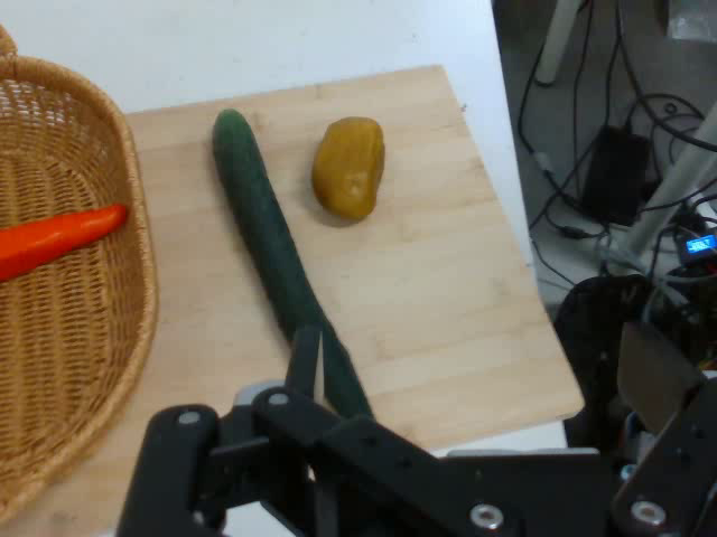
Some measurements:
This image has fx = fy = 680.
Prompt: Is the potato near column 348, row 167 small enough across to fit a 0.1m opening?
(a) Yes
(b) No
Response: (a) Yes

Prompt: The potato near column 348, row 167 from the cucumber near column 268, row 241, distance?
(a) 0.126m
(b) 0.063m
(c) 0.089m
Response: (c) 0.089m

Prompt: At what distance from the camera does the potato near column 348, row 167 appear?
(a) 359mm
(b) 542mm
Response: (b) 542mm

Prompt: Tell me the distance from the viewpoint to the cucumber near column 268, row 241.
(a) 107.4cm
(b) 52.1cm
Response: (b) 52.1cm

